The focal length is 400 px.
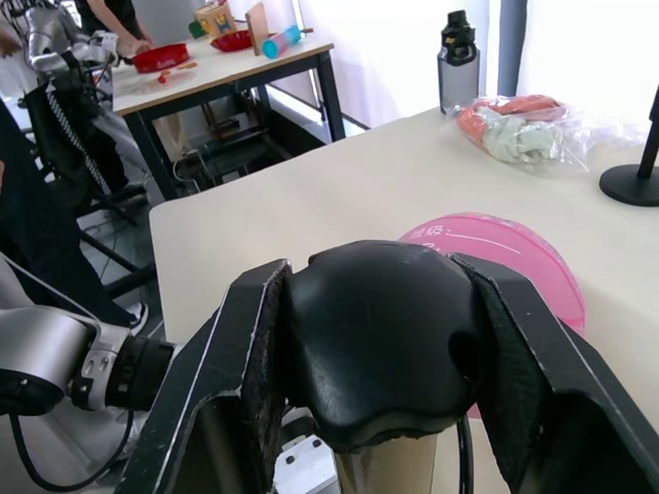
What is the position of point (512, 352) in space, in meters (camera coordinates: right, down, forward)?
(0.030, 0.018, 0.066)

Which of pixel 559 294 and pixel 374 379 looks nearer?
pixel 374 379

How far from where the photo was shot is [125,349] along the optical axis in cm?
32.8

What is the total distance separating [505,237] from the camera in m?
0.317

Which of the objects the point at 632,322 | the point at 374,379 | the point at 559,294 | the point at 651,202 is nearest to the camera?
the point at 374,379

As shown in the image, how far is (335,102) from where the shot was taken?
1.676 meters

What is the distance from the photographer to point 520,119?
0.675 m

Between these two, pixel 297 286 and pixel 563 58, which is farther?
pixel 563 58

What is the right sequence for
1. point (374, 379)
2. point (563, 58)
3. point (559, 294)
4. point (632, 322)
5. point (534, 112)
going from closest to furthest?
point (374, 379), point (559, 294), point (632, 322), point (534, 112), point (563, 58)

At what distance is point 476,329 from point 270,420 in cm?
3.9

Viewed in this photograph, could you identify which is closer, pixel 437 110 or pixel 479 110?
pixel 479 110

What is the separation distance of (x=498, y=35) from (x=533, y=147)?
0.495 metres

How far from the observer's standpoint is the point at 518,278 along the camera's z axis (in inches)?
2.97

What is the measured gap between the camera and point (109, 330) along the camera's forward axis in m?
0.334

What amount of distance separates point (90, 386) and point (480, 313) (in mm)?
337

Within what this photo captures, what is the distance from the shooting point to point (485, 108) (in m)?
0.731

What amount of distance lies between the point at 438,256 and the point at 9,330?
1.170ft

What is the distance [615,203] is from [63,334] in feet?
2.191

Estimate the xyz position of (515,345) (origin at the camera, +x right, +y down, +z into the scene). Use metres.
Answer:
(0.030, 0.017, 0.065)

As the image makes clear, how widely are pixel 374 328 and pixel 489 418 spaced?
0.030 metres

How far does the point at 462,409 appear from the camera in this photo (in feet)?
0.218

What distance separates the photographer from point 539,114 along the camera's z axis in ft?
2.214

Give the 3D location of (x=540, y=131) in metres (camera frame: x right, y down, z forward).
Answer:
(0.334, -0.180, 0.633)
